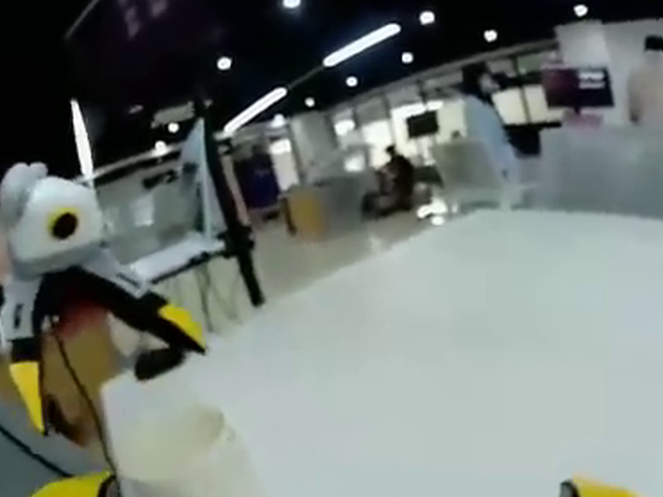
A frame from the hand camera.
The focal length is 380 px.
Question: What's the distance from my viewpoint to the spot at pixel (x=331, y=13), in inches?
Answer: The range from the camera to the spot at pixel (x=331, y=13) is 151.3 inches.

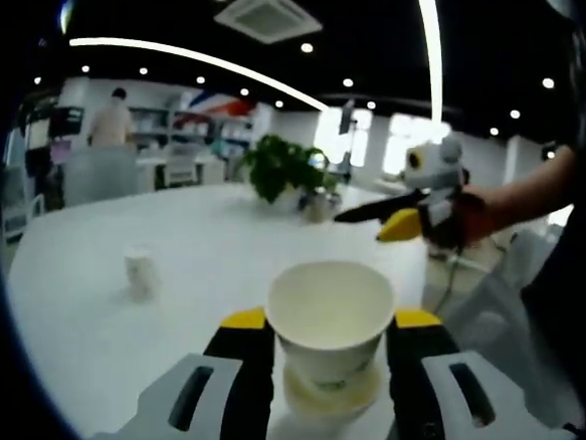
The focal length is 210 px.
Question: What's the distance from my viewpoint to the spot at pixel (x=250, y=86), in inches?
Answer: The range from the camera to the spot at pixel (x=250, y=86) is 201.2 inches.

